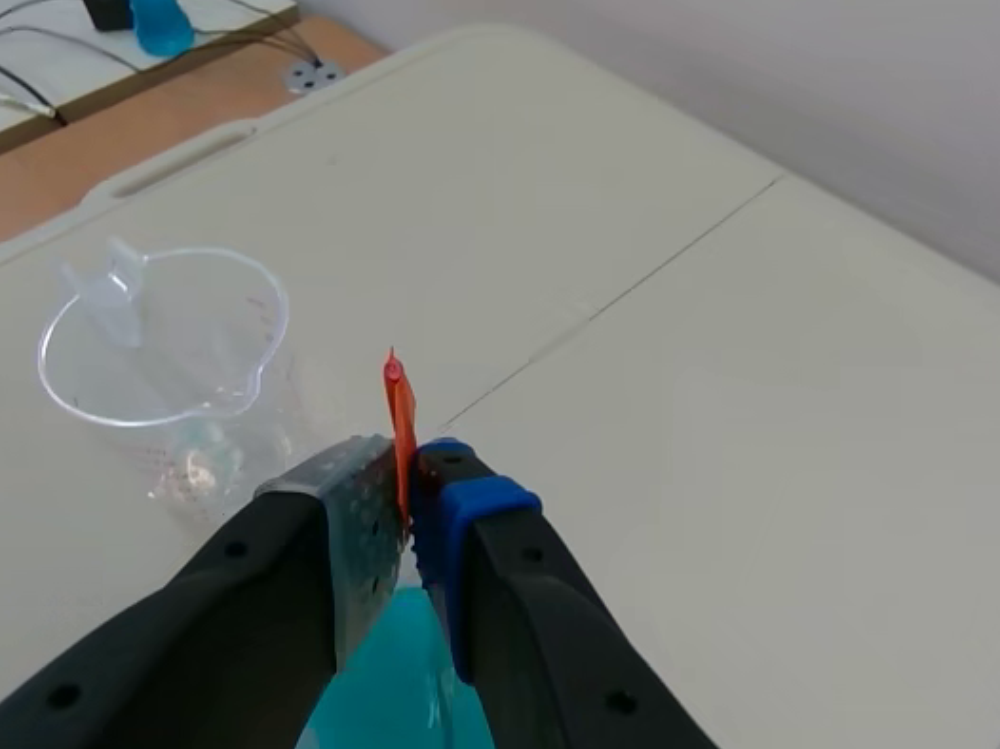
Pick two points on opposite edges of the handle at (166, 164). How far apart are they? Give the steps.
True size: about 12.4 cm
Edges: (80, 206), (255, 122)
Apparent size = sqrt((255 - 80)^2 + (206 - 122)^2) = 194 px
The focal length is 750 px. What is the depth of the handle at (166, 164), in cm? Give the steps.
Depth = focal length * true size / apparent size = 750 * 12.4 / 194 = 47.9 cm
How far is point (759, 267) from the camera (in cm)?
41.6
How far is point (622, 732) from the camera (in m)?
0.062
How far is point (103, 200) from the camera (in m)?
0.447
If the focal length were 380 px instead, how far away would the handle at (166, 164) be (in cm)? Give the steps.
Depth = focal length * true size / apparent size = 380 * 12.4 / 194 = 24.3 cm
